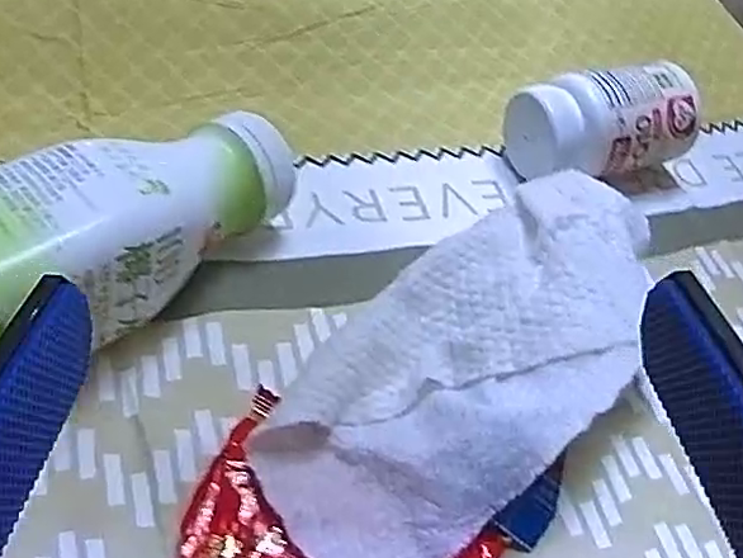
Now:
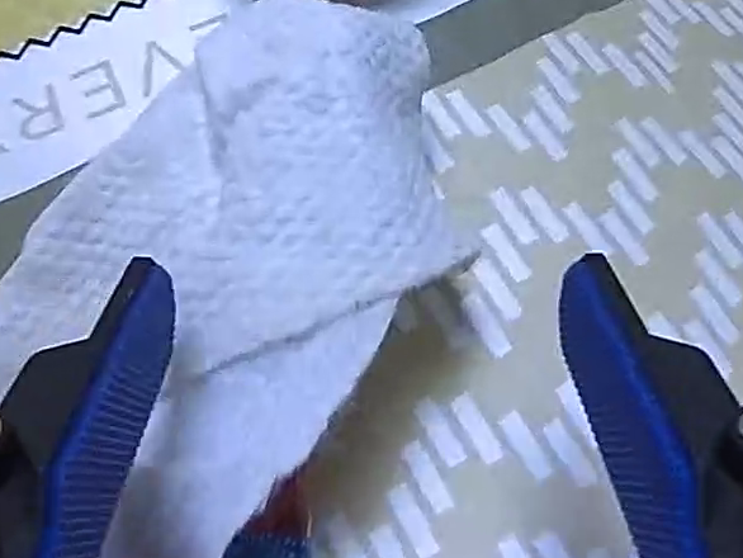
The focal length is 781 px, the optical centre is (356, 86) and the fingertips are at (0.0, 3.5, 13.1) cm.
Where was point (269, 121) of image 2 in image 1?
[580, 237]
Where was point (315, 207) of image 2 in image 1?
[608, 288]
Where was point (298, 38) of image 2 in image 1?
[592, 199]
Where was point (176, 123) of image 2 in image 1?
[507, 230]
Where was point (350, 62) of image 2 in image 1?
[619, 221]
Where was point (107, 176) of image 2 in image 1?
[463, 249]
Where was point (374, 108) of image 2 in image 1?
[630, 250]
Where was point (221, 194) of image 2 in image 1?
[544, 274]
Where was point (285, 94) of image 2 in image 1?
[589, 225]
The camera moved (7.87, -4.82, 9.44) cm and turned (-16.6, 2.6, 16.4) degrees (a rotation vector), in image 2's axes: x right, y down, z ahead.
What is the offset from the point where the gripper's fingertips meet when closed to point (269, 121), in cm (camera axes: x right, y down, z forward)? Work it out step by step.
Same point in image 1: (580, 237)
Lens distortion: small
Corrected for the turn = (580, 237) rotated by (16.6, -2.6, -16.4) degrees = (543, -52)
Shift in x = 543 - 269 = 274 px
Pixels from centre = 543 - 356 = 187 px
Depth = (focal length · move right - pixels from centre · move ahead) / shift = (781 · 7.87 - 187 · 9.44) / 274 = (6146.47 - 1765.28) / 274 = 4381.19 / 274 = 16.0 cm
Right of the camera = (x - centre x) · depth / focal length = (269 - 356) · 16.0 / 781 = -1.8 cm
Down from the camera = (y - centre y) · depth / focal length = (121 - 86) · 16.0 / 781 = 0.7 cm
From the fingertips = (right, down, depth) - fingertips = (-1.8, 0.7, 16.0) - (0.0, 3.5, 13.1) = (-1.8, -2.8, 2.9) cm
If I closed now, would that point be between the fingertips? no
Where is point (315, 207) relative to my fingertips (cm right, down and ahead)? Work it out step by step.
Same point in image 1: (608, 288)
Lens distortion: too large to triangulate
Depth ≈ 13.7 cm
Right of the camera = (x - centre x) · depth / focal length = (315 - 356) · 13.7 / 781 = -0.7 cm
Down from the camera = (y - centre y) · depth / focal length = (207 - 86) · 13.7 / 781 = 2.1 cm
From the fingertips = (right, down, depth) - fingertips = (-0.7, 2.1, 13.7) - (0.0, 3.5, 13.1) = (-0.7, -1.4, 0.6) cm
If I closed now, would that point be between the fingertips? maybe
